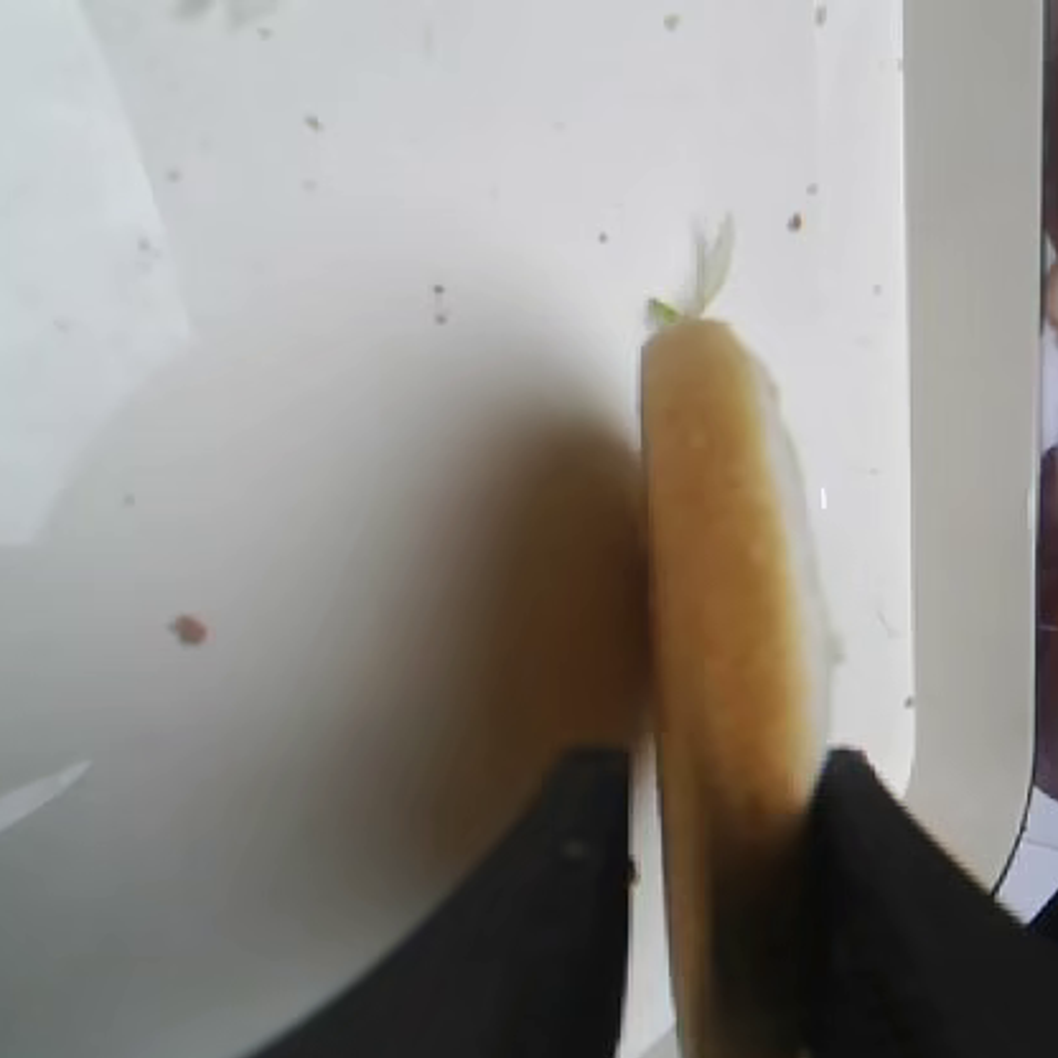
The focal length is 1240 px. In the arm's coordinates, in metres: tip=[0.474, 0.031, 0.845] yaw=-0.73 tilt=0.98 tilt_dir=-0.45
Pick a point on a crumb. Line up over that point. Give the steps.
Crumb: pixel (192, 634)
Going straight down, the gripper lands at: (338, 743)
Gap right in the picture ≈ -0.017 m
Gap up in the picture ≈ 0.017 m
Picture right, in the arm's axes = (cos(yaw), sin(yaw)) = (cos(-0.73), sin(-0.73)) = (0.745, -0.667)
Picture up, in the arm's axes = (-sin(yaw), cos(yaw)) = (0.667, 0.745)
Move = gap right × picture right + gap up × picture up = -0.017 × (0.745, -0.667) + 0.017 × (0.667, 0.745) = (-0.001, 0.024) m
Goal = tip + move = (0.474, 0.031) + (-0.001, 0.024) = (0.473, 0.055) m
Distance to move = √((-0.001)² + 0.024²) = 0.024 m
Lined up before the move (within 0.02 m)? 0.024 ≥ 0.02, so no
